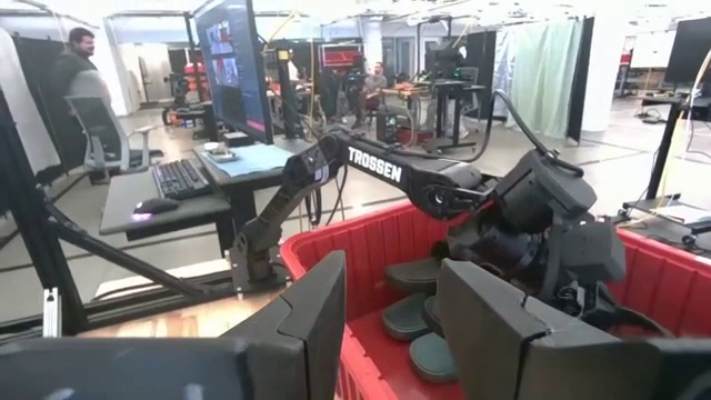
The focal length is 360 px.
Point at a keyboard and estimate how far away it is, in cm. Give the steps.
Position in the image: (181, 182)
Edge pixels: (157, 185), (202, 175)
Span in pixels = √((202 - 157)² + (185 - 175)²) = 46 px
Real span ≈ 15.2 cm
Distance from the camera = focal length × real span / span in pixels = 360 × 15.2 / 46 = 119.0 cm
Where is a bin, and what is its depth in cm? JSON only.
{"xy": [386, 238], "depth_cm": 66.6}
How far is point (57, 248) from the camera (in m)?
0.637
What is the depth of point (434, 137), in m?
5.462
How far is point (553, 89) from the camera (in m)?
5.363
